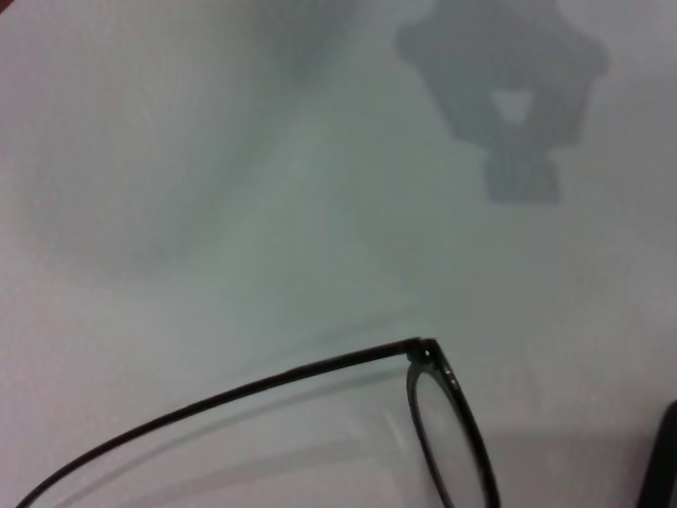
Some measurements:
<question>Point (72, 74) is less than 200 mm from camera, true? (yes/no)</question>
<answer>No</answer>
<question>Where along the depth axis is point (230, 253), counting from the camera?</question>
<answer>Its depth is about 256 mm.</answer>
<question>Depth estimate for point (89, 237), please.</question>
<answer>Around 250 mm.</answer>
